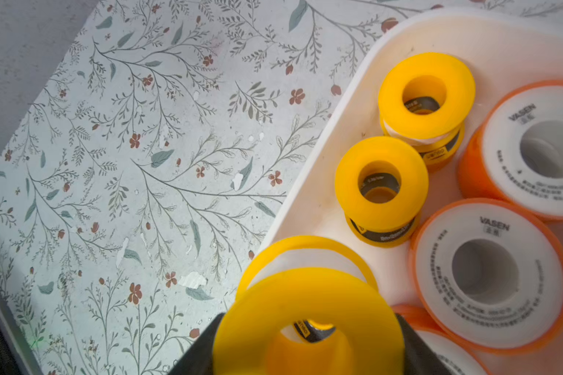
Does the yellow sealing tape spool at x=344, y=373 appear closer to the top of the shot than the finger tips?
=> No
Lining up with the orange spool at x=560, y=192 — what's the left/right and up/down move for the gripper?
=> 0.131 m to the right / 0.029 m up
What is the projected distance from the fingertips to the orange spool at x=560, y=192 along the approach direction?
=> 0.052 m
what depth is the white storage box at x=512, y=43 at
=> 0.145 m
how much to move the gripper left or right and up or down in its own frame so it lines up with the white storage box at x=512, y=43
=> 0.120 m to the right / 0.095 m up
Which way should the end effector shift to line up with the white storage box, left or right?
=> Right
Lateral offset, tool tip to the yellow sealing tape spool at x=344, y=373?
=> 0.011 m to the right
